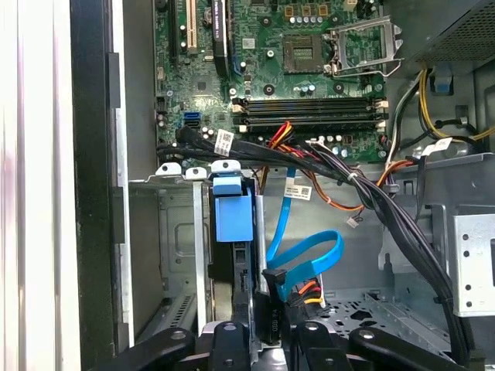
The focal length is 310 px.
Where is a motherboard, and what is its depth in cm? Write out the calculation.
Position in the image: (246, 66)
Opposite edges: (156, 81), (384, 81)
Span in pixels = 384 - 156 = 228 px
Real span: about 24.4 cm
Distance from the camera = focal length * real span / span in pixels = 310 * 24.4 / 228 = 33.2 cm
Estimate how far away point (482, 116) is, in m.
0.333
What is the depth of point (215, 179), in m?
0.183
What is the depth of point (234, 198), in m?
0.182
